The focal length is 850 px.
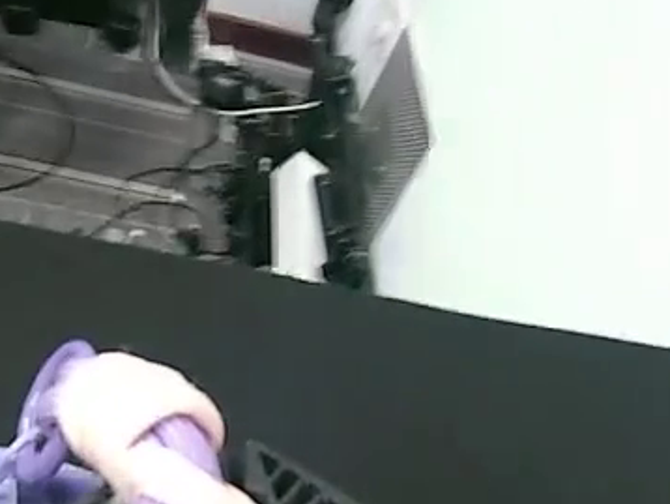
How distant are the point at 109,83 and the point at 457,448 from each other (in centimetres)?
152.6

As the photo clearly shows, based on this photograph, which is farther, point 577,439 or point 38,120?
point 38,120

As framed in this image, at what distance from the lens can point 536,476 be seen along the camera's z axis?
46.8 cm

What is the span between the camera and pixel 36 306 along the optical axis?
42.3cm

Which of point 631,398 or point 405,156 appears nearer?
point 631,398

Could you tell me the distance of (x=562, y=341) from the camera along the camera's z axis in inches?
21.29

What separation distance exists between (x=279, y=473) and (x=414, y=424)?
13.96 inches

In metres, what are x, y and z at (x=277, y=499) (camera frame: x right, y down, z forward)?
(-0.008, 0.034, 0.114)

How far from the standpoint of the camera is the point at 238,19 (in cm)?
197.6

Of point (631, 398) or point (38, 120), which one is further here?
point (38, 120)

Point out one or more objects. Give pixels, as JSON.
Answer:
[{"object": "white wall", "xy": [616, 103]}]

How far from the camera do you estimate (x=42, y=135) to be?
5.418 ft

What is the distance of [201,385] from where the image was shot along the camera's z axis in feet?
1.408

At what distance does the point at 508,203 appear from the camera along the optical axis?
3.425ft

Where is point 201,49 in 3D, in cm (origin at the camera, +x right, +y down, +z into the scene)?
(-30.8, -46.2, 196.5)

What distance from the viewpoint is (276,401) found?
43.8 cm

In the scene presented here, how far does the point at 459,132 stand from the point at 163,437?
112.8 centimetres

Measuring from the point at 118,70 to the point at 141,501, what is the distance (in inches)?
72.63
